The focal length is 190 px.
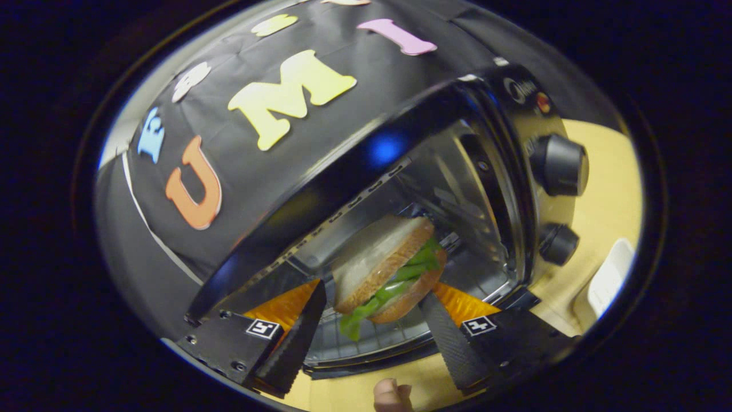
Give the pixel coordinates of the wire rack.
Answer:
(366, 337)

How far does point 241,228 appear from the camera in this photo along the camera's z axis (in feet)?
1.548

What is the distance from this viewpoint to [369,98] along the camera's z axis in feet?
1.400

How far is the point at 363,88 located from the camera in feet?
1.363

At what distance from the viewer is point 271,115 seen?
0.440 metres

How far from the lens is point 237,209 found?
18.30 inches

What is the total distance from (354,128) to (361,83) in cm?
16.4

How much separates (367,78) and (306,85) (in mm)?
180

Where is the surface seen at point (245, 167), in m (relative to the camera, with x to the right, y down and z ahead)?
(-0.376, -0.145, 0.464)

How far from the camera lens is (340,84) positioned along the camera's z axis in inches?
16.00

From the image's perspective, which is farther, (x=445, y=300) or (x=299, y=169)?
(x=299, y=169)

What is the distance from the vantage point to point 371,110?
44.1 cm

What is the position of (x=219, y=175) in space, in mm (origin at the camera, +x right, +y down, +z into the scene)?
(-468, -121, 434)

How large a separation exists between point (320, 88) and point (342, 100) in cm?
8.3

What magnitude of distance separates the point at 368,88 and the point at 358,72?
76mm

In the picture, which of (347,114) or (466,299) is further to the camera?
(347,114)

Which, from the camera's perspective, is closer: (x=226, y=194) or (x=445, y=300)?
(x=445, y=300)

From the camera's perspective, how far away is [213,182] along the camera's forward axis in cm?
42.8
